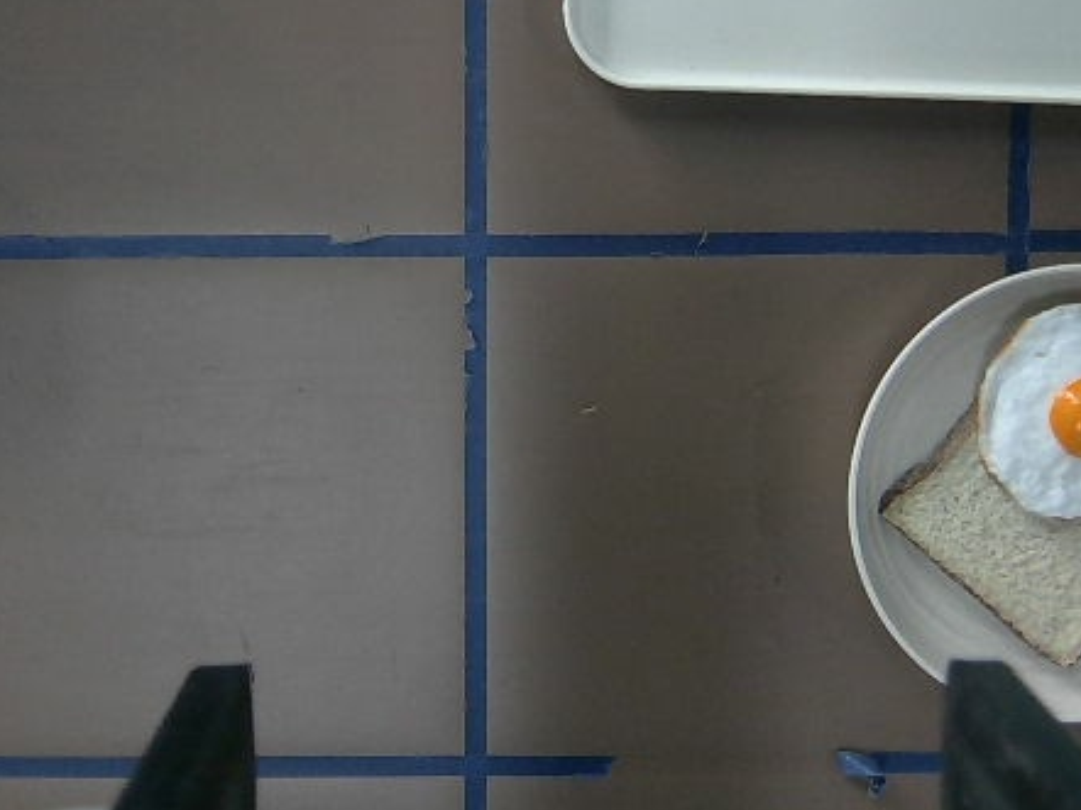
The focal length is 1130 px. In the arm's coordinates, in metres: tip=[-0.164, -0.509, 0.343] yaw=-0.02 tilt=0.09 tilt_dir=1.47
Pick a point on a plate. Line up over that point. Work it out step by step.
Plate: pixel (923, 613)
Where the gripper would land: (530, 396)
Gap right in the picture ≈ 0.171 m
Gap up in the picture ≈ -0.099 m
Picture right, in the arm's axes = (cos(yaw), sin(yaw)) = (cos(-0.02), sin(-0.02)) = (1.000, -0.020)
Picture up, in the arm's axes = (-sin(yaw), cos(yaw)) = (0.020, 1.000)
Move = gap right × picture right + gap up × picture up = 0.171 × (1.000, -0.020) + (-0.099) × (0.020, 1.000) = (0.169, -0.102) m
Goal = tip + move = (-0.164, -0.509) + (0.169, -0.102) = (0.005, -0.611) m
Length of the move = √(0.169² + (-0.102)²) = 0.197 m
Lined up already (within 0.02 m)? 0.197 ≥ 0.02, so no
